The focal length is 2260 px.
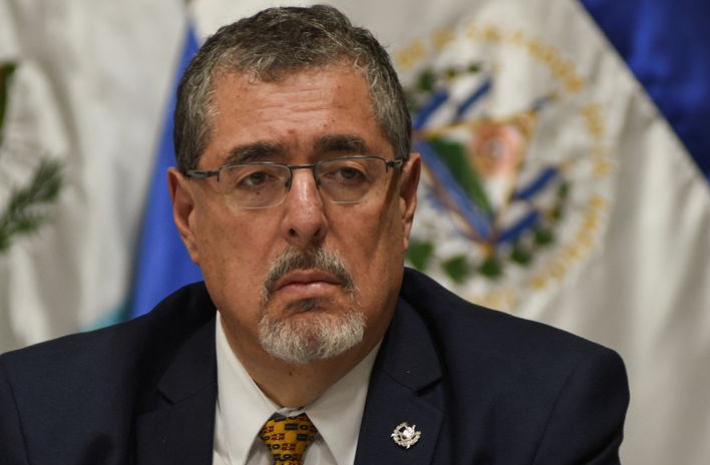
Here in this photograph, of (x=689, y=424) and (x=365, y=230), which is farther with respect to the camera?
(x=689, y=424)

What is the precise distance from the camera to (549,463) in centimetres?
389

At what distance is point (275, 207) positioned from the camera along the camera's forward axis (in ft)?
13.0

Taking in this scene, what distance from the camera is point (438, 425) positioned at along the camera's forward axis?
4129 millimetres

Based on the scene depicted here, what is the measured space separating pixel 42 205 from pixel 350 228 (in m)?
2.91

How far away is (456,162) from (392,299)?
2.38 meters

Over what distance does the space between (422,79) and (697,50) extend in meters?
0.81

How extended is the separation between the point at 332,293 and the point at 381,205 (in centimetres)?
24

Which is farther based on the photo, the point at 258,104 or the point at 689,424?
the point at 689,424

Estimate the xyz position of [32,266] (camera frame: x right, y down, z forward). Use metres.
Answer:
(-0.96, 0.10, 6.77)

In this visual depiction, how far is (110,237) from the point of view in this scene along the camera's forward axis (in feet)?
22.2

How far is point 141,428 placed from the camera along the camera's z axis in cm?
433

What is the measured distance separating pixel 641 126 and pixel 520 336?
2358 mm

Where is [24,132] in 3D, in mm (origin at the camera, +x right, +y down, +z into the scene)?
(-991, -299, 6795)

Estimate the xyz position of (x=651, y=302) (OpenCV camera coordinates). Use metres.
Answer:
(0.85, 0.20, 6.47)

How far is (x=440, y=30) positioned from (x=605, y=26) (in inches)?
19.2

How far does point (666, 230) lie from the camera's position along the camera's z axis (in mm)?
6521

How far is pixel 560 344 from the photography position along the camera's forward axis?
4257 mm

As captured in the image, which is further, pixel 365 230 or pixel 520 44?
pixel 520 44

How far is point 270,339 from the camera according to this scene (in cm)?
392

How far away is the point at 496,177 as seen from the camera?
660 centimetres
